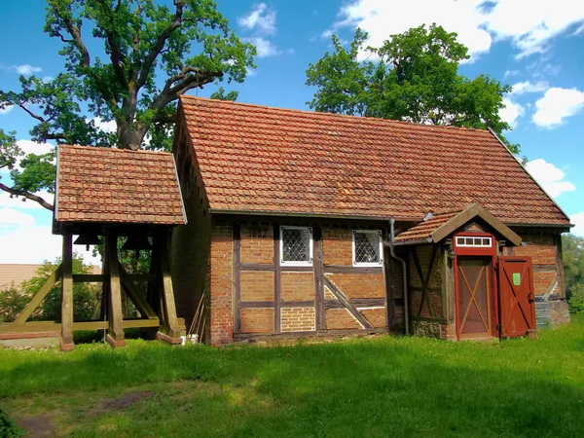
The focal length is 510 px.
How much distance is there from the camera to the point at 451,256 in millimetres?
12422

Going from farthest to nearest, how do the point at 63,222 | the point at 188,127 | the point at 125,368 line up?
the point at 188,127
the point at 63,222
the point at 125,368

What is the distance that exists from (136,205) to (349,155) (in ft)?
21.9

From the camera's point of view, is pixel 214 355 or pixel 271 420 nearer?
pixel 271 420

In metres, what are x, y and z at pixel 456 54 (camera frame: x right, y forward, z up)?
(9.73, 30.31, 9.67)

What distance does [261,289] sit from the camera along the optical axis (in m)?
12.4

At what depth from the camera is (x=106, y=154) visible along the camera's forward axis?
1311 centimetres

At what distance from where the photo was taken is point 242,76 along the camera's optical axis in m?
25.7

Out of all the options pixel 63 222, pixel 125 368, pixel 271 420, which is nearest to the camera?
pixel 271 420

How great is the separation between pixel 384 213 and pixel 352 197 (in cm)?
95

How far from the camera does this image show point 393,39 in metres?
32.0

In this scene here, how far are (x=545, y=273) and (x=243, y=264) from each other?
9.57m

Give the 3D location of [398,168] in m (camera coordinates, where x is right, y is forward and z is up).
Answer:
(3.26, 15.70, 1.53)

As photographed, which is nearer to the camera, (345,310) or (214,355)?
(214,355)

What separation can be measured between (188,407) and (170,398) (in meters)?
0.57

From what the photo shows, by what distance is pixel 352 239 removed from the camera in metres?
13.5

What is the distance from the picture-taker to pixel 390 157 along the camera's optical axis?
16.2m

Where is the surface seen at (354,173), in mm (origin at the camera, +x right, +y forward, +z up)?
(1800, 14734, 1298)

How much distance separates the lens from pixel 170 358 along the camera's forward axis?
32.1ft

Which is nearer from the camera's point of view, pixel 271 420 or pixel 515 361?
pixel 271 420

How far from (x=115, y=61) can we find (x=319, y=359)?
1924cm

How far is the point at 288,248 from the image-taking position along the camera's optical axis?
1292 centimetres

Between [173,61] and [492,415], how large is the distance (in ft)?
74.2
